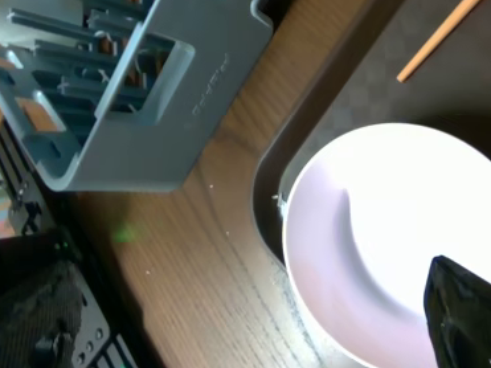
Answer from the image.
The white bowl @ <401, 199> lies to the gripper's right.
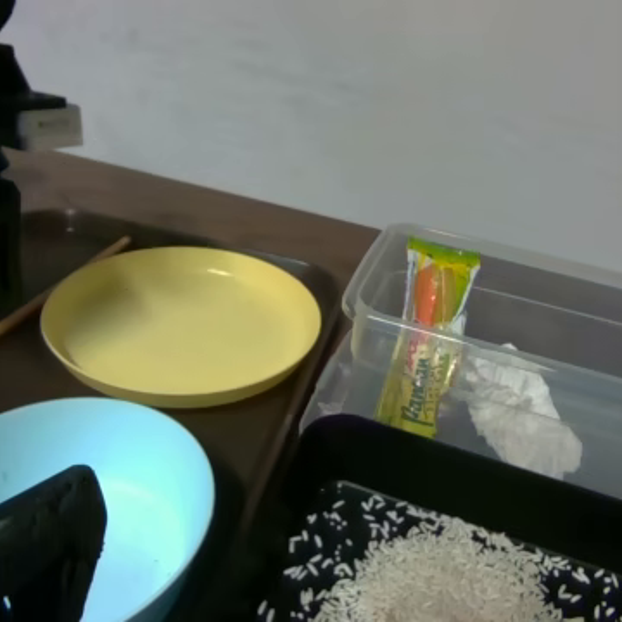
The snack wrapper lies to the gripper's right.
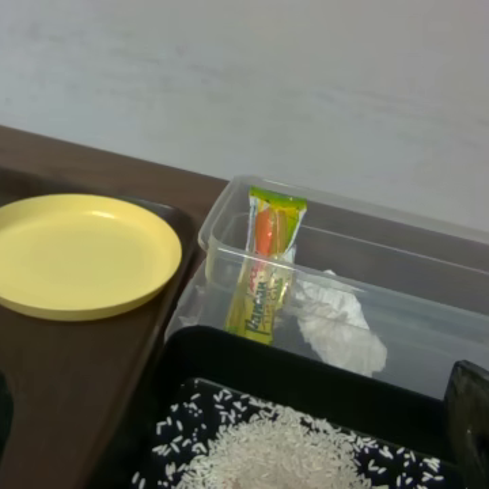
The snack wrapper lies to the gripper's right.
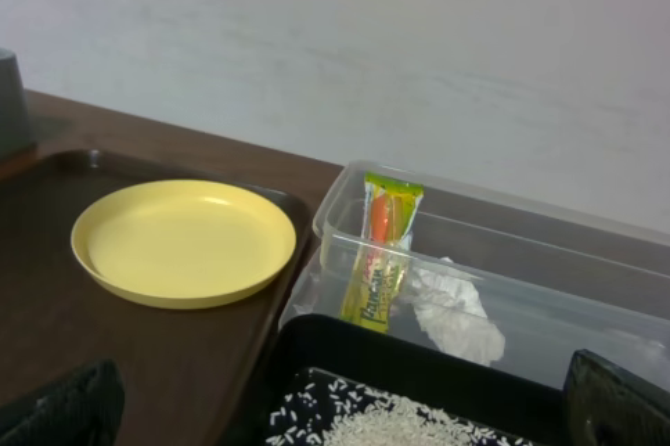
The snack wrapper lies to the gripper's right.
